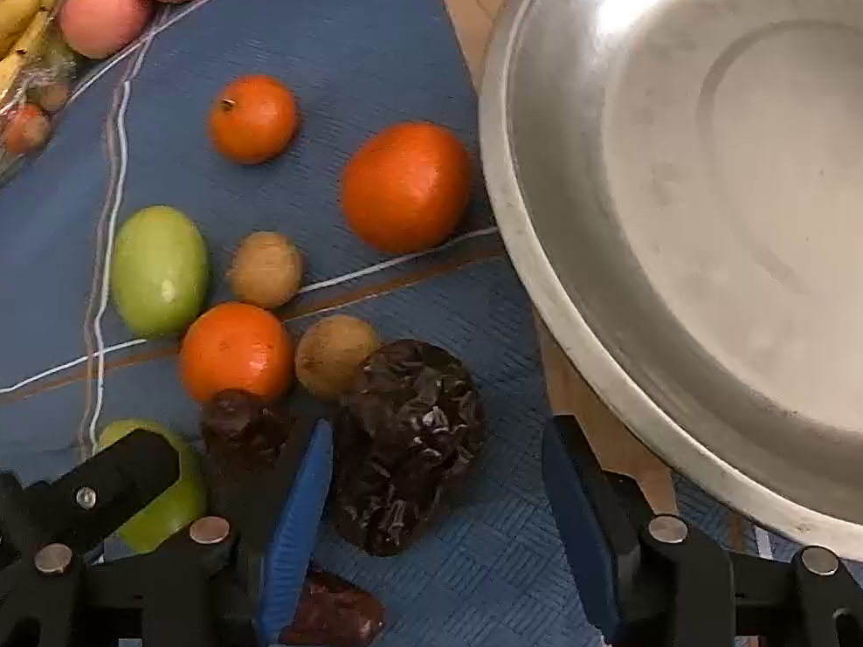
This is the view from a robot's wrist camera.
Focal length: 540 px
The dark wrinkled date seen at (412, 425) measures 3.4cm across.
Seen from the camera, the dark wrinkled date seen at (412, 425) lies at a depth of 11.8cm.
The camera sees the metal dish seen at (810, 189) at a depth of 12.8cm.
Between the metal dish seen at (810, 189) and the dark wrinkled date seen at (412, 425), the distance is 13.1cm.
